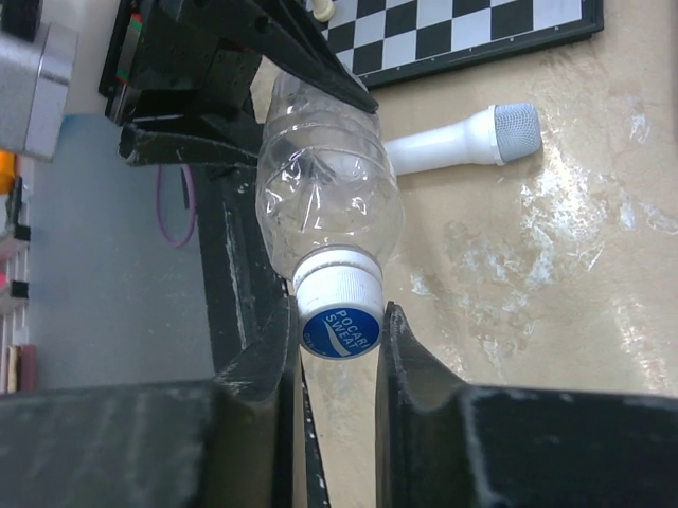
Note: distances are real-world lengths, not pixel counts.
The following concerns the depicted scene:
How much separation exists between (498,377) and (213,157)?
0.27 meters

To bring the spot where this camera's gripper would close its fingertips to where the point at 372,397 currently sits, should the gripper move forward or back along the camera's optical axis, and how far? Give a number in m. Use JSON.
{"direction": "back", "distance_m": 0.109}

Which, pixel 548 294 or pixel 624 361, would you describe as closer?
pixel 624 361

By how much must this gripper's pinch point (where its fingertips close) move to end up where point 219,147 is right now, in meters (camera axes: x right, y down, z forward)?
(-0.069, -0.080, 0.081)

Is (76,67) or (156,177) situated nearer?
(76,67)

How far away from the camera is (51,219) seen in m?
0.71

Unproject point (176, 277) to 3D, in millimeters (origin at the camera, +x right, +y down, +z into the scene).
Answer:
(-216, 22, 525)

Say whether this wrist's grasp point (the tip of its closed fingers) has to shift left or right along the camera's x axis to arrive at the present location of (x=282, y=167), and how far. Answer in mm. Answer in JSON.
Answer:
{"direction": "left", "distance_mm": 25}

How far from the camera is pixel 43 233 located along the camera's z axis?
2.347ft

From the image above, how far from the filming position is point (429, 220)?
1.264 ft

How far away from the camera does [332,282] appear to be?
130mm

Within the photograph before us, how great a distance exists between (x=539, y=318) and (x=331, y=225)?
240 millimetres

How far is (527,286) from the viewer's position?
33.4 cm

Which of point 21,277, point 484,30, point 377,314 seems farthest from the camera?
point 21,277

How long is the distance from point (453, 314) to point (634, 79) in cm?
23.5

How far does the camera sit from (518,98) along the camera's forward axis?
368mm

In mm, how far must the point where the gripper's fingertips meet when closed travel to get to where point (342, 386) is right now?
261

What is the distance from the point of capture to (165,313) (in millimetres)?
521

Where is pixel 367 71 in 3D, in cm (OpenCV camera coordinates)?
(2.0, -19.5, 42.9)

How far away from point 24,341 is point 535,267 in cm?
77.3

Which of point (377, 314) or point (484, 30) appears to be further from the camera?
point (484, 30)

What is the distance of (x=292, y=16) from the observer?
9.10 inches

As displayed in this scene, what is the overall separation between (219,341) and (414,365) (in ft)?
1.37

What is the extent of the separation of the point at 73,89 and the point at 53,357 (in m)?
0.59

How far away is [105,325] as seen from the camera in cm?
57.6

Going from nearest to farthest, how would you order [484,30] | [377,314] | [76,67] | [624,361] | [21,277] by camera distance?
[377,314], [76,67], [624,361], [484,30], [21,277]

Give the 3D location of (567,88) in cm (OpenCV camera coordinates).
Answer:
(18.6, -14.6, 34.9)
